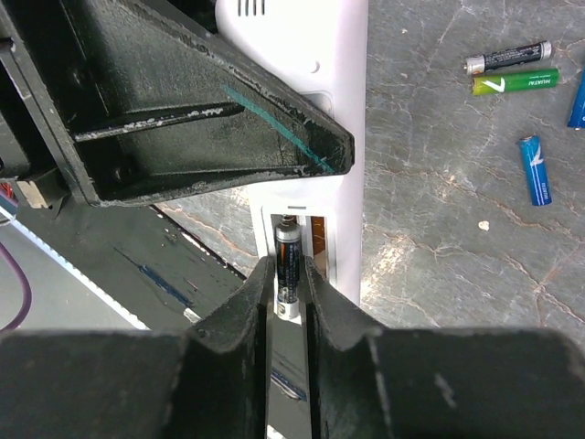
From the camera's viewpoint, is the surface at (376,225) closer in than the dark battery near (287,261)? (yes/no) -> no
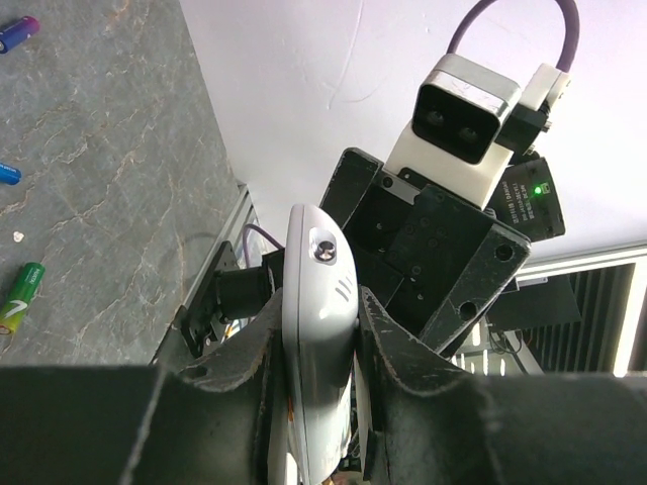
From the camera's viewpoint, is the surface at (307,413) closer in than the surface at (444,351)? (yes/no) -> yes
